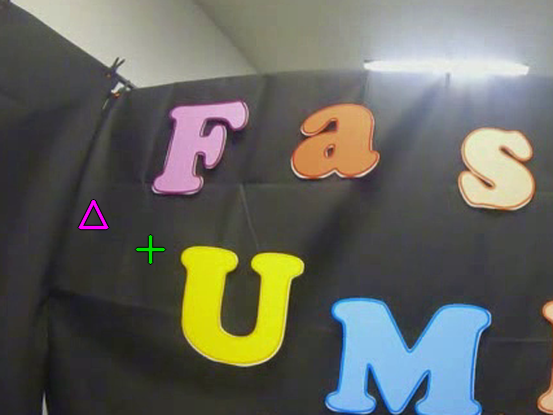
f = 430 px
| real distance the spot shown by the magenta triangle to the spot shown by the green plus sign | 261 millimeters |
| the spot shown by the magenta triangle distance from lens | 1163 millimeters |
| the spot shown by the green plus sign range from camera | 1065 millimeters |
